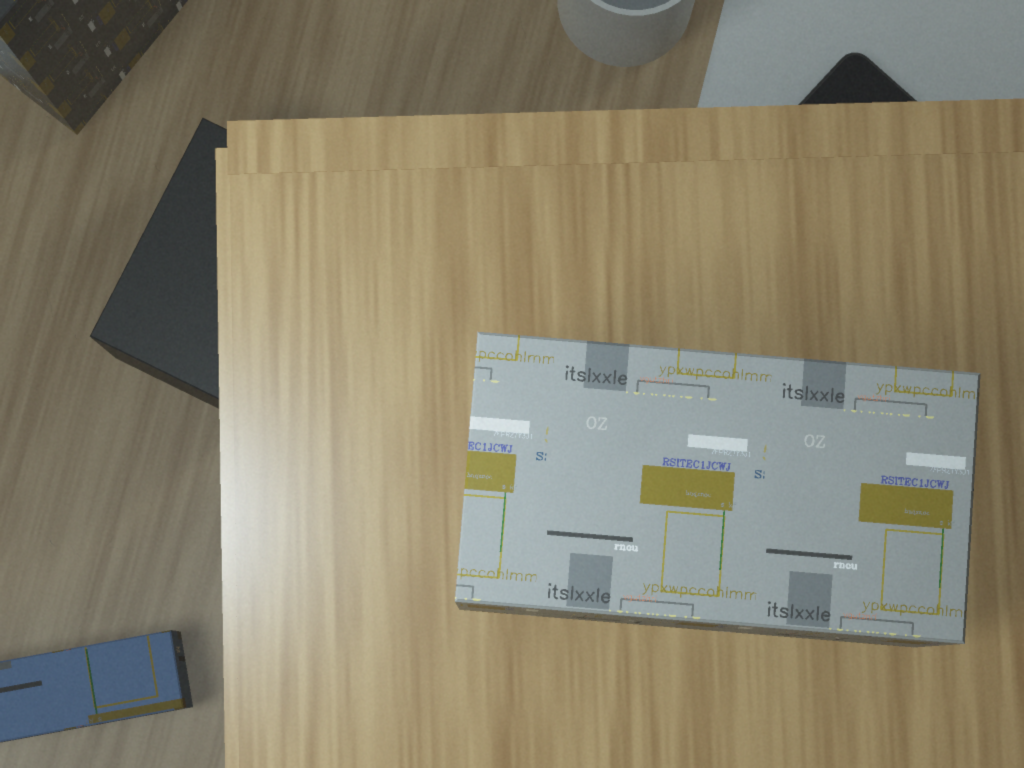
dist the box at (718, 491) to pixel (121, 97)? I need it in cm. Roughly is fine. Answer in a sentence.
Measured in 3D, the distance from the box at (718, 491) to pixel (121, 97) is 80 cm.

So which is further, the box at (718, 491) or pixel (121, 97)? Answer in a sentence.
Of the box at (718, 491) and pixel (121, 97), the one farther from the camera is pixel (121, 97).

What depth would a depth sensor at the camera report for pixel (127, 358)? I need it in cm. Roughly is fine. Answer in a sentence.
Along the camera's viewing axis, pixel (127, 358) is 126 cm out.

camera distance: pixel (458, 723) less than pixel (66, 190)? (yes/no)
yes

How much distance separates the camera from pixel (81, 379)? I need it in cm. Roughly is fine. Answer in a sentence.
From the look of it, pixel (81, 379) is 132 cm from the camera.

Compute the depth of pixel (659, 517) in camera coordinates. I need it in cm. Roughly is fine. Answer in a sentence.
In this image, the depth of pixel (659, 517) is roughly 61 cm.

